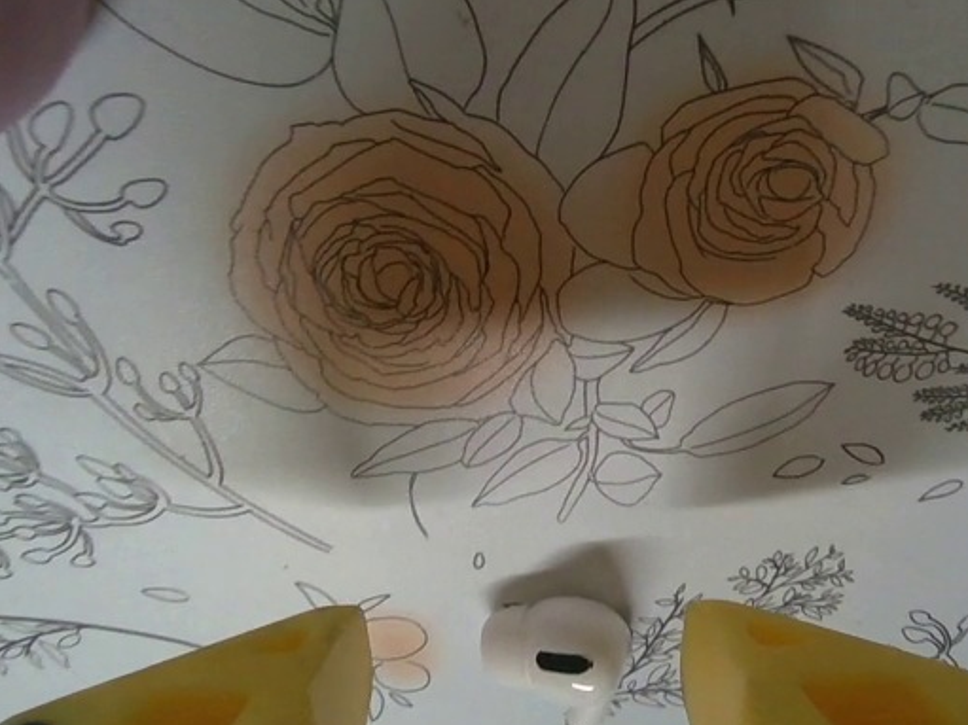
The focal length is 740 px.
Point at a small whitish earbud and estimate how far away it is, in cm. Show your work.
Position in the image: (555, 648)
Edge pixels: (505, 609), (616, 688)
Size in pixels = sqrt((616 - 505)^2 + (688 - 609)^2) = 136 px
Real size: about 2.0 cm
Depth = focal length * real size / size in pixels = 740 * 2.0 / 136 = 10.9 cm
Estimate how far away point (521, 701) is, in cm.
12.9
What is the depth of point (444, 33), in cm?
7.2
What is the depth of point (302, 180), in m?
0.080
